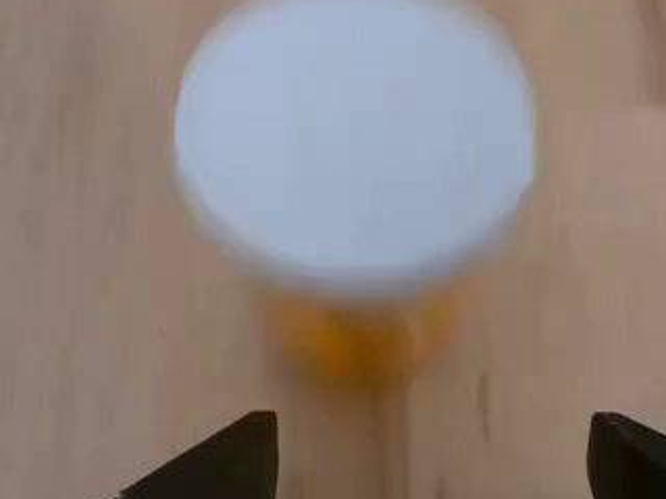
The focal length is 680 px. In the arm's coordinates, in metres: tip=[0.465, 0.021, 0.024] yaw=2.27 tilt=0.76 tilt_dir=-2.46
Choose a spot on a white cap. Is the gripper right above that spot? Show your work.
White cap: at (356, 113)
Spot straight below the gripper: (429, 471)
Offset right in the image ≈ -0.014 m
Offset up in the image ≈ 0.036 m
Image right, in the arm's axes = (cos(yaw), sin(yaw)) = (cos(2.27), sin(2.27)) = (-0.644, 0.765)
Image up, in the arm's axes = (-sin(yaw), cos(yaw)) = (-0.765, -0.644)
Move = offset right · image right + offset up · image up = -0.014 · (-0.644, 0.765) + 0.036 · (-0.765, -0.644) = (-0.019, -0.034) m
Target = tip + move = (0.465, 0.021) + (-0.019, -0.034) = (0.446, -0.013) m
Length of the move = √((-0.019)² + (-0.034)²) = 0.039 m
Lined up (within 0.02 m)? 0.039 ≥ 0.02, so no
